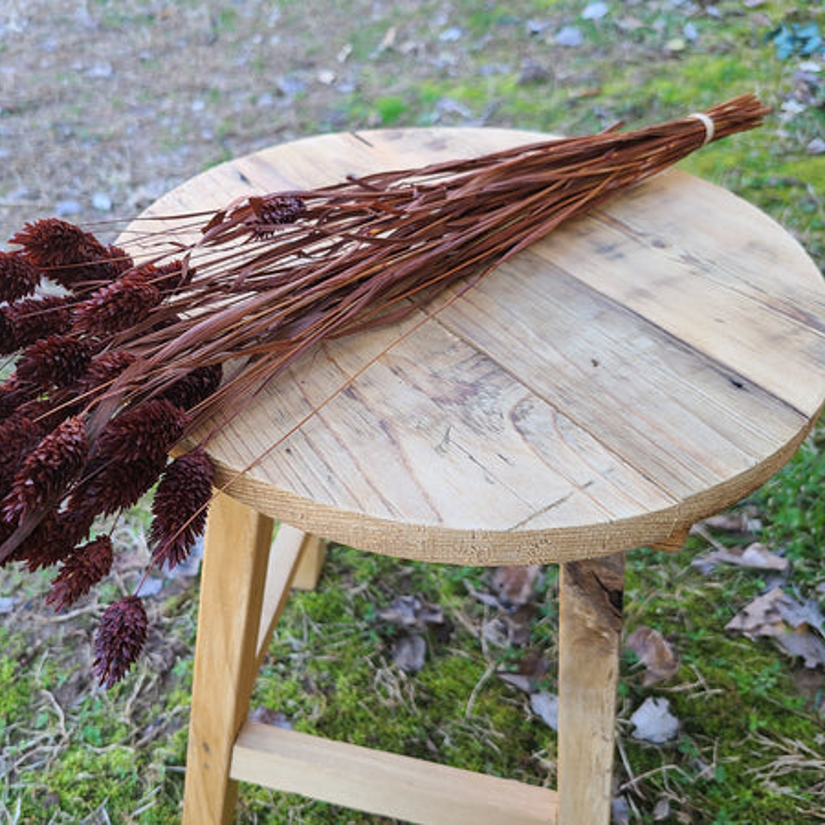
**Question:** What's the camera's distance to pixel (626, 305)? (Unit: cm)
**Answer:** 58.1

**Question:** What's the camera's distance to the fallen leaf at (743, 558)? (Unit: cm)
**Answer:** 87.2

**Question:** What's the camera's distance to the bundle of stems at (387, 244)? (Unit: cm)
**Answer:** 56.1

**Question:** What's the camera's distance to pixel (446, 508)? (Unit: cm)
**Answer:** 47.9

